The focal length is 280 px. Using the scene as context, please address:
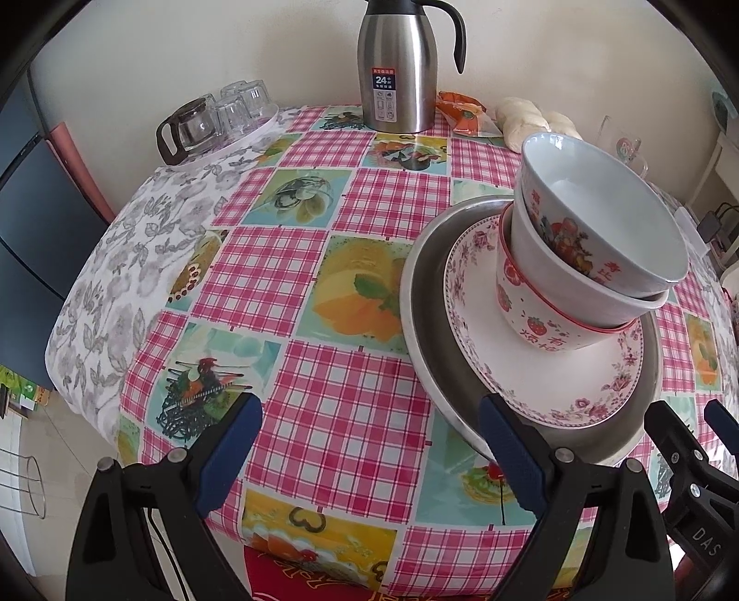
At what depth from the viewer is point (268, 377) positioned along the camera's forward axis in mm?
219

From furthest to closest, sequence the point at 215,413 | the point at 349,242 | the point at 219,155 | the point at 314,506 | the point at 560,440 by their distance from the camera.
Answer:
1. the point at 219,155
2. the point at 349,242
3. the point at 215,413
4. the point at 314,506
5. the point at 560,440

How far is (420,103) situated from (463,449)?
0.46 metres

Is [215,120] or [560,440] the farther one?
[215,120]

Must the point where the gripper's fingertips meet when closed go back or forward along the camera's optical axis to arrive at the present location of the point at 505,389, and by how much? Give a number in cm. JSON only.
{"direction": "forward", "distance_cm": 3.0}

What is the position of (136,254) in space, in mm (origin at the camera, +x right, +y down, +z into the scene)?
(-349, -96, 314)

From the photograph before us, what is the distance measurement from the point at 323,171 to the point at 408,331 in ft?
0.94

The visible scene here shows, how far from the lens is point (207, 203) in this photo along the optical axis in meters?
0.34

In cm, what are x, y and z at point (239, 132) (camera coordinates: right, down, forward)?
(-24.5, -35.3, 41.3)

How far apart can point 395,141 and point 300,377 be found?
0.37 metres

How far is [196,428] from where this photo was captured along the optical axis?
7.61 inches

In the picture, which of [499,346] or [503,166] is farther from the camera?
[503,166]

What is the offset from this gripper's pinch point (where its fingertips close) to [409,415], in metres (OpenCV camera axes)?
(0.030, 0.036, 0.068)

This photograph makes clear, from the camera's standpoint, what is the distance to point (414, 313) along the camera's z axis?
0.563 feet

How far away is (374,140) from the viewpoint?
0.38 metres

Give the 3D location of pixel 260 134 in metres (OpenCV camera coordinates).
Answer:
(-0.208, -0.353, 0.433)

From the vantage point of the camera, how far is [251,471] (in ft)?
0.59

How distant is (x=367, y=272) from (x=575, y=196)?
0.618ft

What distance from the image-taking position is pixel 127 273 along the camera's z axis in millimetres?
299

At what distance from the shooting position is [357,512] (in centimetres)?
16.5

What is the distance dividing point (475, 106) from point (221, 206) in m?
0.44

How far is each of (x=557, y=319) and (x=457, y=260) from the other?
9.0 centimetres

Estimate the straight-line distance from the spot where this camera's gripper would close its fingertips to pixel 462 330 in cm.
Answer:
8.3

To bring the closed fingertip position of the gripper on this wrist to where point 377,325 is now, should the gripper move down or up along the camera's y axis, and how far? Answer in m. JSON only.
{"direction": "up", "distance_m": 0.029}

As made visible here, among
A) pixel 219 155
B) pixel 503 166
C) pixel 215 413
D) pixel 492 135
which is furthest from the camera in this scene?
pixel 219 155

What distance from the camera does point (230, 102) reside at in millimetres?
353
